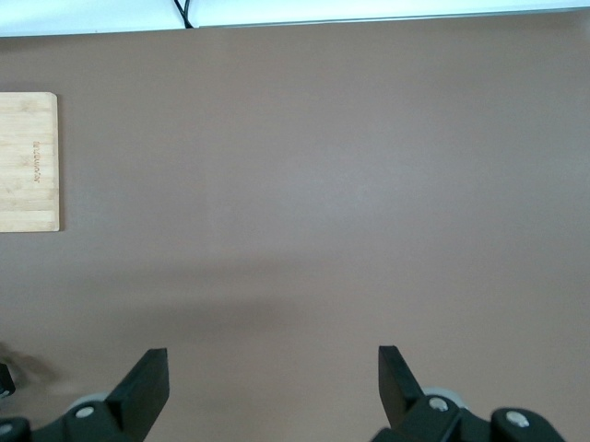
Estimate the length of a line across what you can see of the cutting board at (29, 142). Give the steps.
Real size ~ 23.9 cm
Opposite edges: (29, 92), (29, 231)
Size in pixels = 231 - 92 = 139 px
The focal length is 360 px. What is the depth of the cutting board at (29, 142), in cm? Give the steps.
Distance from the camera = focal length * real size / size in pixels = 360 * 23.9 / 139 = 61.9 cm
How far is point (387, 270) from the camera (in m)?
0.621
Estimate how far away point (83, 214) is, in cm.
62.1
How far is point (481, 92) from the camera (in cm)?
61.8
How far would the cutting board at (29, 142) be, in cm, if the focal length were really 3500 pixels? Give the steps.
Distance from the camera = focal length * real size / size in pixels = 3500 * 23.9 / 139 = 601.8 cm
